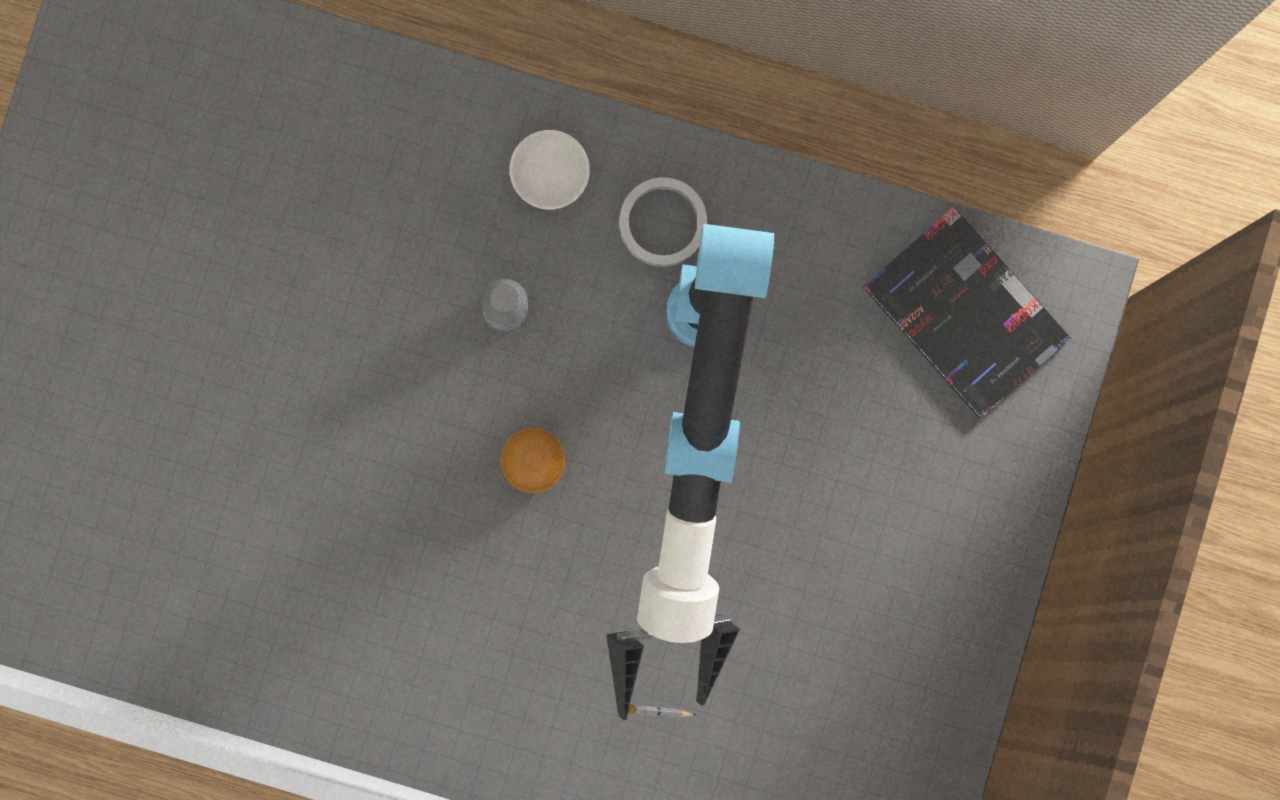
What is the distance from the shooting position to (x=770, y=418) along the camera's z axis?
3.829m

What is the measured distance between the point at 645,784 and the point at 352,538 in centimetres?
41.7

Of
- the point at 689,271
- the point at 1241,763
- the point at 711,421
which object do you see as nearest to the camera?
the point at 711,421

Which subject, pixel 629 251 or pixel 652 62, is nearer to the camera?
pixel 629 251

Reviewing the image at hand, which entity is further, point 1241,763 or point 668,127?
point 1241,763

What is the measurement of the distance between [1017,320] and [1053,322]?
0.040 meters

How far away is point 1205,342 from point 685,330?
57.7 cm

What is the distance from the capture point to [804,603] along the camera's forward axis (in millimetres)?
3816

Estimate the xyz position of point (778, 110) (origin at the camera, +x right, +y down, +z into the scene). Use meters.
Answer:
(0.183, -0.382, 4.607)

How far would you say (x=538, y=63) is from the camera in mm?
4602

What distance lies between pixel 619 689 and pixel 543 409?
487 millimetres

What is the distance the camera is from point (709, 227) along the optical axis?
316.0 centimetres

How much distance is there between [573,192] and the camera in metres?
3.830

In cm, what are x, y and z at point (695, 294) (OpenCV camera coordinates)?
(5.6, -10.6, 350.1)

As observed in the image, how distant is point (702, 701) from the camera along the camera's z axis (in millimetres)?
3492

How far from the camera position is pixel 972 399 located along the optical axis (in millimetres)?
3819

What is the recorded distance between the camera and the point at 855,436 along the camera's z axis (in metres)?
3.831
